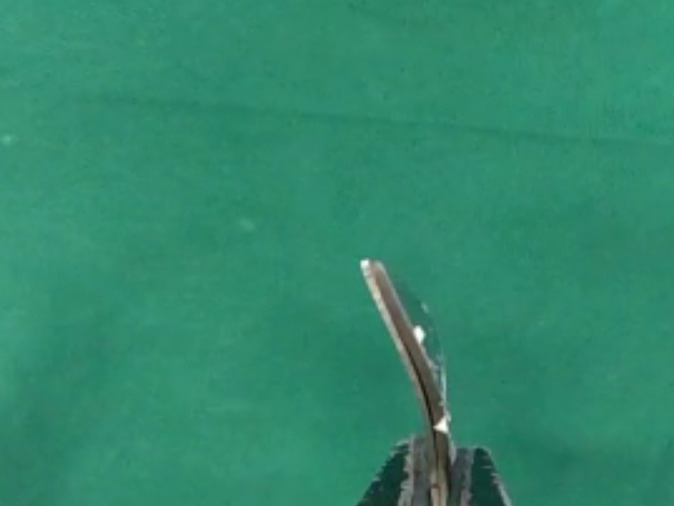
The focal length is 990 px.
### Depth reading at the surface at [166, 216]? (in centimeters) A rough figure will do.
24 cm

### Which has the larger depth value, the surface at [161, 8] or the surface at [71, 494]?
the surface at [71, 494]

### The surface at [53, 166] is how far from the camera? (in centimeters) A rough figure will do.
23 cm

### I need to know if the surface at [108, 199] is closer than 15 cm to the camera. Reply YES or NO.
NO

### What's the range from the camera to the surface at [349, 73]? (in centimeters) A rough figure will do.
23 cm

